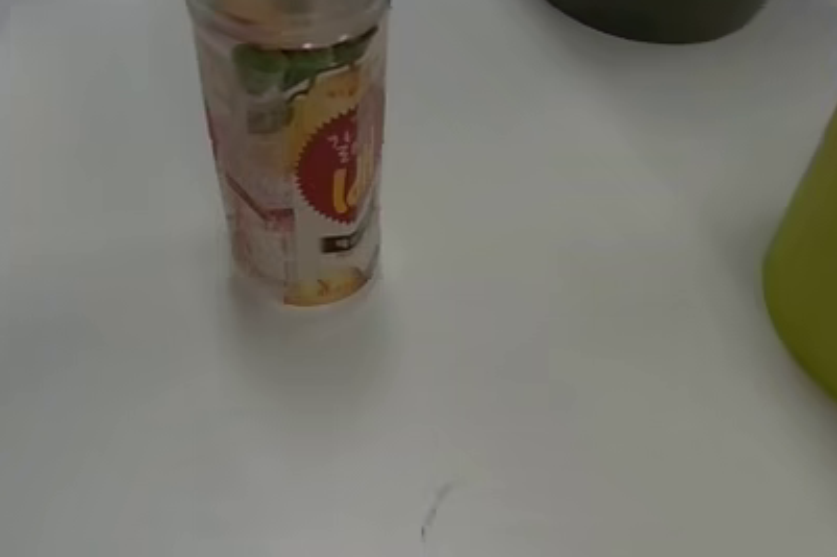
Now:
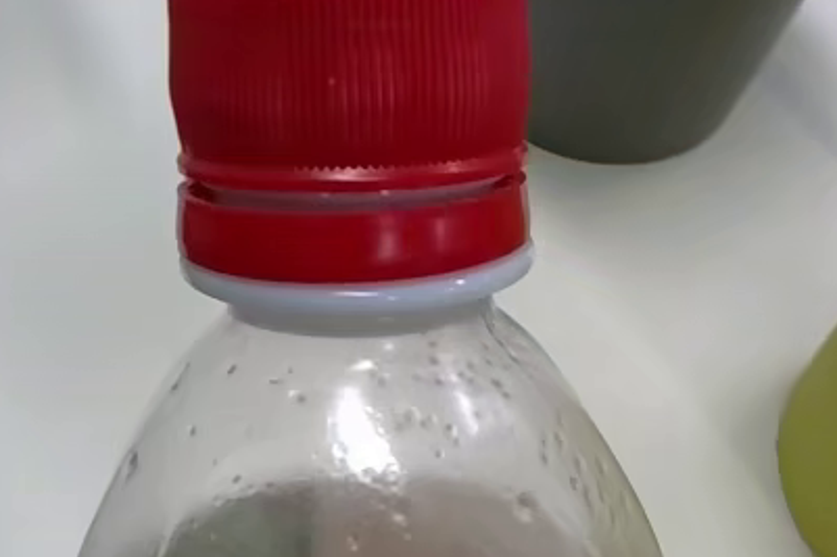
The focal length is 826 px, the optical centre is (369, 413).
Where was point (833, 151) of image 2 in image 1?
out of view
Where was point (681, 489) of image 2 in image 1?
[671, 282]
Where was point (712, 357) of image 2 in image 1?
[714, 191]
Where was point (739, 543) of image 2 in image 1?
[720, 329]
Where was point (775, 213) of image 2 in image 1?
[787, 94]
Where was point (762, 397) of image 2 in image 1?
[756, 225]
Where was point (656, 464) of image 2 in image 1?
[651, 261]
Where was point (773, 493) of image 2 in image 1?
[755, 296]
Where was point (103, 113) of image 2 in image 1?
out of view
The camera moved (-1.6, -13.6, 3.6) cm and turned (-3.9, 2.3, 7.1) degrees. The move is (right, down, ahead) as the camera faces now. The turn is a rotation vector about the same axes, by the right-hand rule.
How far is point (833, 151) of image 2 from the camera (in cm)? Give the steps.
Match in image 1: out of view, so can't triangulate
Estimated depth ≈ 43.4 cm
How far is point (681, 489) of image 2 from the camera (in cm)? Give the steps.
Match in image 1: (671, 282)
Lens distortion: small
Without the rotation = (671, 282) rotated by (3.9, -2.3, -7.1) degrees = (616, 191)
Shift in y = 191 - 489 = -298 px
Pixels from centre = 191 - 413 = -222 px
Depth = (focal length · move down - pixels from centre · move ahead) / shift = (826 · (-13.6) - (-222) · 3.6) / (-298) = (-11233.6 - (-799.2)) / (-298) = -10434.4 / (-298) = 35.0 cm
